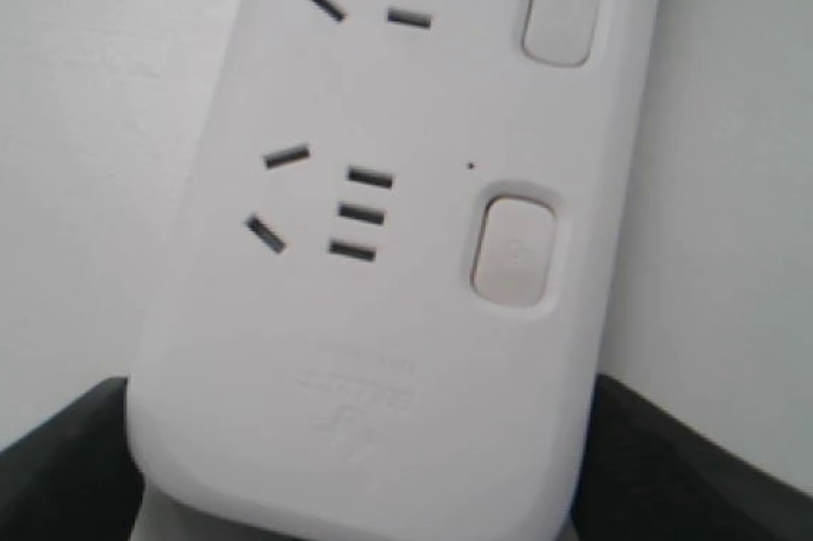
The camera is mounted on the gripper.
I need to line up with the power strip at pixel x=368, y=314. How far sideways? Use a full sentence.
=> Centering the tool tip on the power strip at pixel x=368, y=314 calls for a sideways translation of 0.1 centimeters to the right.
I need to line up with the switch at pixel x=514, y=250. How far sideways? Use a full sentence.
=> Centering the tool tip on the switch at pixel x=514, y=250 calls for a sideways translation of 2.4 centimeters to the right.
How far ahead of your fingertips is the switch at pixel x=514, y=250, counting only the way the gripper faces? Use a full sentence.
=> The approach-axis offset between the TCP and the switch at pixel x=514, y=250 is 0.5 centimeters.
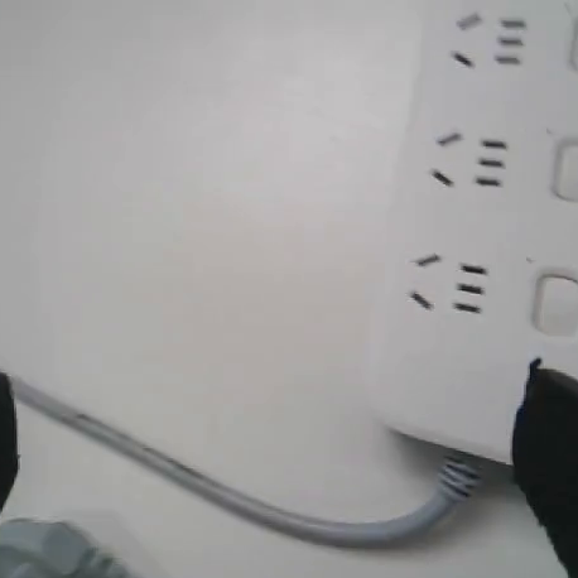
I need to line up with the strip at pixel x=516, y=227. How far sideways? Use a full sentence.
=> Centering the tool tip on the strip at pixel x=516, y=227 calls for a sideways translation of 8.0 centimeters to the right.
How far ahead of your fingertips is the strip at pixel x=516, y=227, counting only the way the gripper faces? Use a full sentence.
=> The approach-axis offset between the TCP and the strip at pixel x=516, y=227 is 9.3 centimeters.
